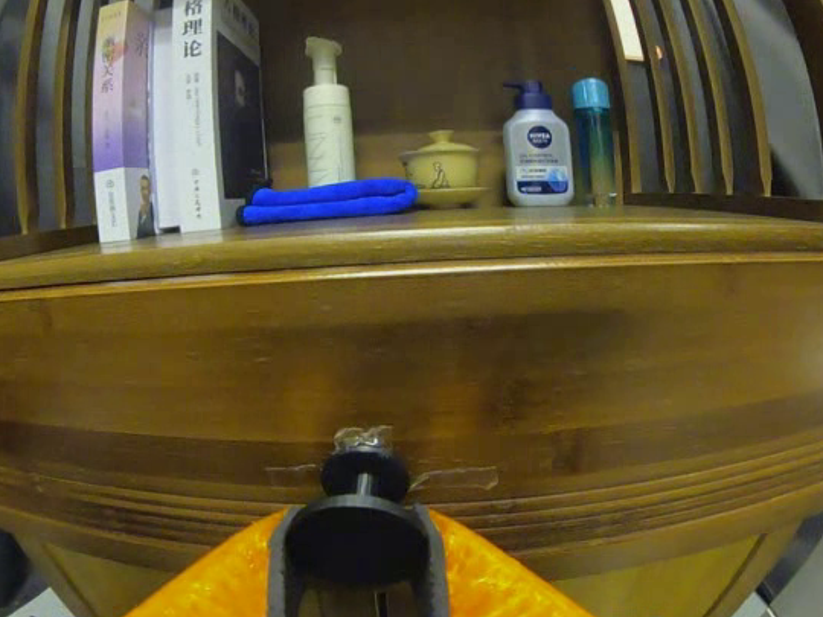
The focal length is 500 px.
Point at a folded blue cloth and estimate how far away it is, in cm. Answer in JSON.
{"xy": [328, 201], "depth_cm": 37.8}
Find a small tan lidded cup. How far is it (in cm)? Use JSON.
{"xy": [442, 165], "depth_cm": 42.7}
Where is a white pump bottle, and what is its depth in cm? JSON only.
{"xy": [328, 116], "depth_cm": 41.4}
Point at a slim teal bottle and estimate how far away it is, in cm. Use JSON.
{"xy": [595, 139], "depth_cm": 41.1}
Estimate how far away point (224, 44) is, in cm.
35.9
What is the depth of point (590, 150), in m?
0.42
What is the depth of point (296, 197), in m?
0.38
